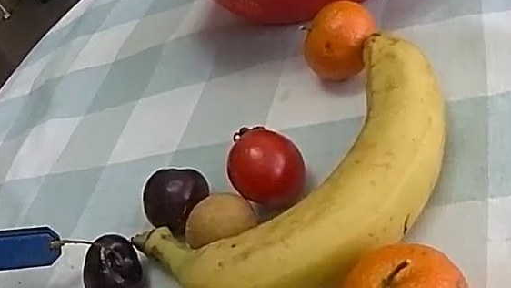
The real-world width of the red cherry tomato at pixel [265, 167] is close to 1.2 inches.
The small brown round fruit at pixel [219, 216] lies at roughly 8.2 inches from the camera.
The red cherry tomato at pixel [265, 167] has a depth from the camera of 8.3 inches.
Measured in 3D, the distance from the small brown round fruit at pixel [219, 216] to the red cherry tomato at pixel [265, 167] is 1.0 inches.
